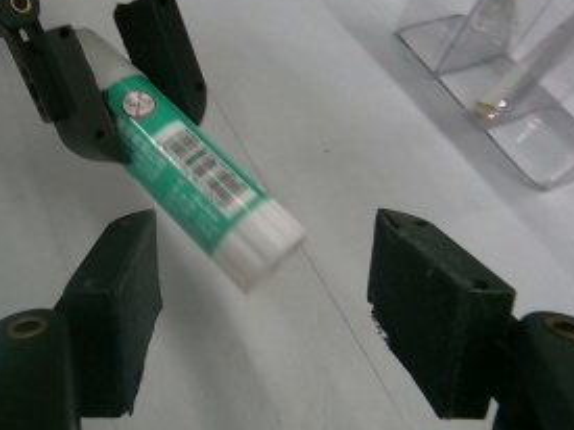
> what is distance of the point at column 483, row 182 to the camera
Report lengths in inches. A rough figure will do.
9 inches
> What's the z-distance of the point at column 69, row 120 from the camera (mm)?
117 millimetres
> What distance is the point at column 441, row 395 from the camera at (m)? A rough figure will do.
0.08 metres
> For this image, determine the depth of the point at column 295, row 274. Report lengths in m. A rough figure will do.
0.19 metres
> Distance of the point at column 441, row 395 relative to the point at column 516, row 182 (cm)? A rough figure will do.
19 centimetres
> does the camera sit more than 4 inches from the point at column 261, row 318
yes
